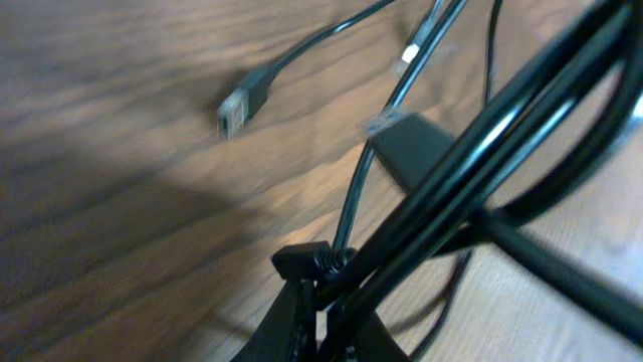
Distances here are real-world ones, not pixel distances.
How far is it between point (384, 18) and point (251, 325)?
20.1cm

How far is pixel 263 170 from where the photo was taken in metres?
0.14

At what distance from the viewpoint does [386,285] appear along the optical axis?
0.228ft

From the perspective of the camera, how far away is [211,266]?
0.378 ft

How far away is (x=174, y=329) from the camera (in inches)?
4.09

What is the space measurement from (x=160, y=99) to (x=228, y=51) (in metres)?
0.04

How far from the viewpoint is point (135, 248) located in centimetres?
10.4

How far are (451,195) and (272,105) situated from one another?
0.11 metres

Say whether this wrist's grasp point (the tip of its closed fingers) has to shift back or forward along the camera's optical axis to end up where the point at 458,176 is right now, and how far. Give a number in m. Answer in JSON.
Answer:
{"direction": "back", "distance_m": 0.036}

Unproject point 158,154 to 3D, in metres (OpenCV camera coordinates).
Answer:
(-0.060, -0.010, 0.117)

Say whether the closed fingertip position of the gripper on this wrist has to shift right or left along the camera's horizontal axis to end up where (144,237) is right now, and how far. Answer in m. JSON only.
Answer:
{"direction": "left", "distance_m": 0.058}

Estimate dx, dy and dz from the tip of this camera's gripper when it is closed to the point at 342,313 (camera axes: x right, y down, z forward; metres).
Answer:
(0.005, -0.004, -0.021)

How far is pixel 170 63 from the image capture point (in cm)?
12.9

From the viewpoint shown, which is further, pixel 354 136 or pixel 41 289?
pixel 354 136

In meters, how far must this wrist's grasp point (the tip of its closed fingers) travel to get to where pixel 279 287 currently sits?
0.04

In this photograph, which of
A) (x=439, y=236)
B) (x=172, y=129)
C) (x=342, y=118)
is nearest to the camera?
(x=439, y=236)

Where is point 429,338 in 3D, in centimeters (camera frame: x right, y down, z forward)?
(5.2, 7.7, 15.9)

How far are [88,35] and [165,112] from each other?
0.04m

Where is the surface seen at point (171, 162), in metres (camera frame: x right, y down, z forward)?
(-0.055, -0.007, 0.118)

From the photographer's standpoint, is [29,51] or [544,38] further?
[544,38]

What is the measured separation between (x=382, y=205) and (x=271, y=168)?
62 millimetres

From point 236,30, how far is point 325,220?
9.7 centimetres

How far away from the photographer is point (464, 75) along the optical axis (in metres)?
0.25

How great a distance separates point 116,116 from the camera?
113 millimetres

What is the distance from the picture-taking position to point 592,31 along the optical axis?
5.2 centimetres

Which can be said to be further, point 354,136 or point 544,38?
point 544,38

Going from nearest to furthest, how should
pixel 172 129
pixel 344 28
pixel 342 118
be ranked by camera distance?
pixel 172 129
pixel 342 118
pixel 344 28
